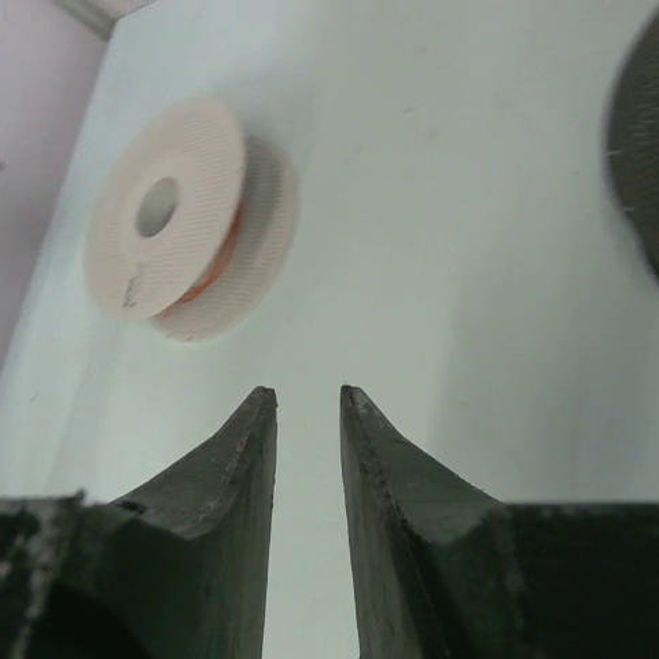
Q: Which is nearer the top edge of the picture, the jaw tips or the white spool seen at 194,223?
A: The white spool seen at 194,223 is closer to the top edge than the jaw tips.
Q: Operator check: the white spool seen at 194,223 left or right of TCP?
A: Left, as far as I can tell.
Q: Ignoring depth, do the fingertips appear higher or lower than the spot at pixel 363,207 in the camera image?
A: In the camera image, the fingertips appear lower than the spot at pixel 363,207.
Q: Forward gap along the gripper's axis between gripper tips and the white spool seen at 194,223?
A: About 0.266 m.
